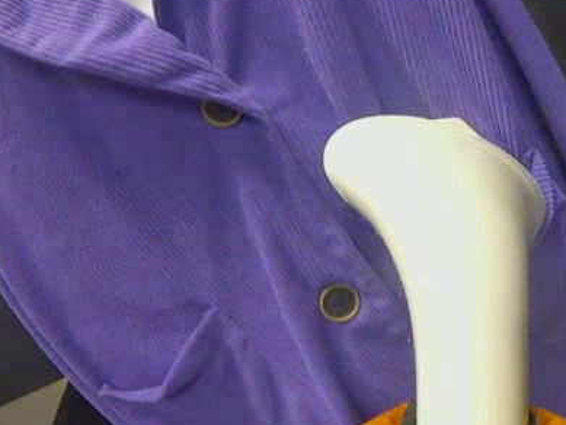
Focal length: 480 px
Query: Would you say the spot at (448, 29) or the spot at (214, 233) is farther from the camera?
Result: the spot at (214, 233)
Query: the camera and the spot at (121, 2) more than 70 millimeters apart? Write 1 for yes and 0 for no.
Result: 1
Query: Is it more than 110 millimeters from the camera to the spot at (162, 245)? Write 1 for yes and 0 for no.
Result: 1
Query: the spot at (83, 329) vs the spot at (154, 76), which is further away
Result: The spot at (83, 329) is the farther one.
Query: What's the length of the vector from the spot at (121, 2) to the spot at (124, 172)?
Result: Estimated: 79 millimeters.
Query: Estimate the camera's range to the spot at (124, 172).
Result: 194 millimeters or so.
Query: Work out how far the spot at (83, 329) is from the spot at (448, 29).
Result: Somewhere around 215 millimeters.
